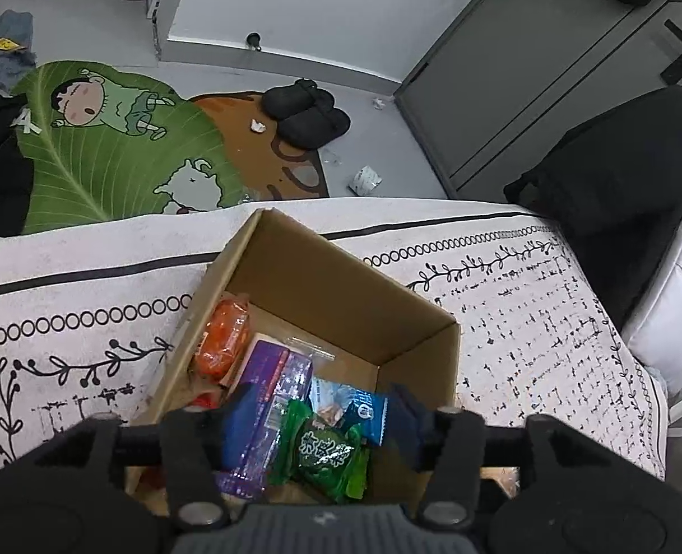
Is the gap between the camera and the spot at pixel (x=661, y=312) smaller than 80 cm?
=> yep
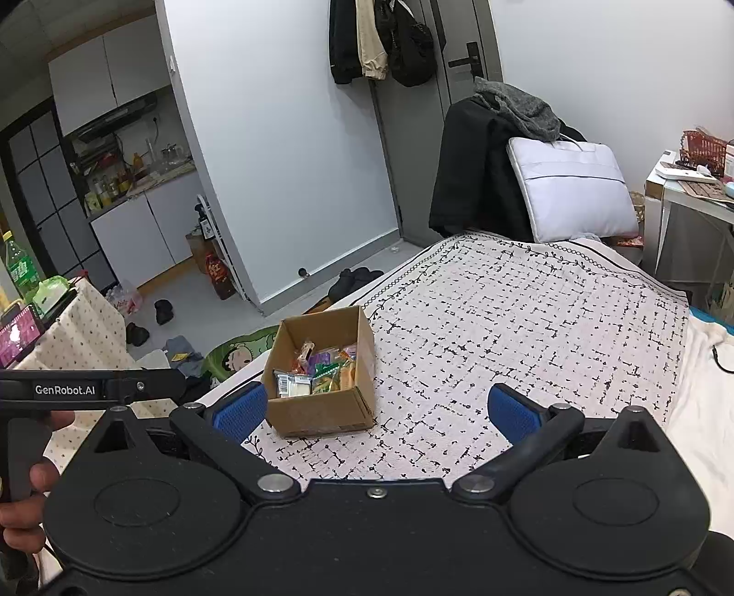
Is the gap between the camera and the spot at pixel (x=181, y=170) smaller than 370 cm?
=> yep
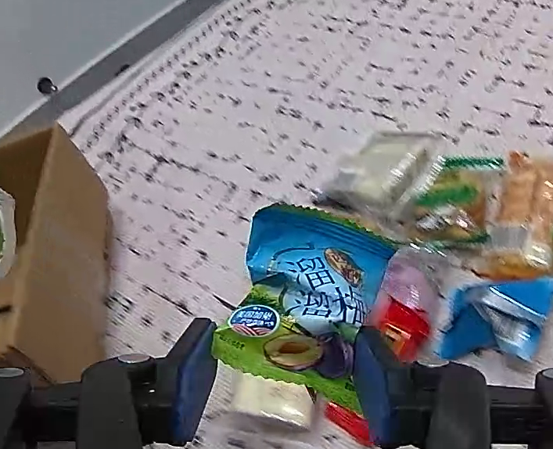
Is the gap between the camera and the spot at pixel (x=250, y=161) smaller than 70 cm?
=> yep
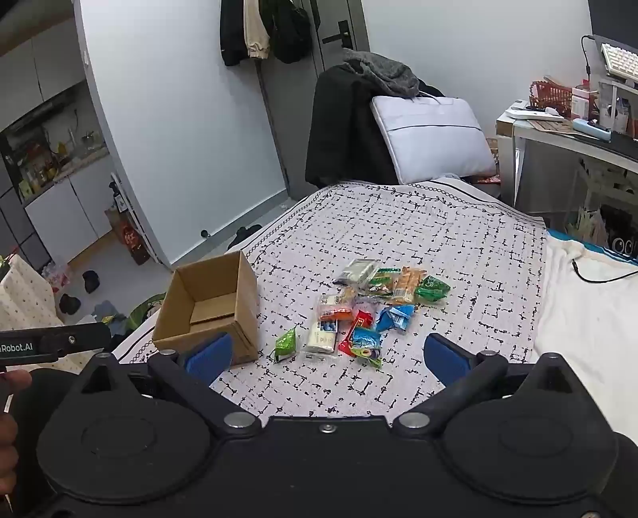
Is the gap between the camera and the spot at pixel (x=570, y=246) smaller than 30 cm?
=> nope
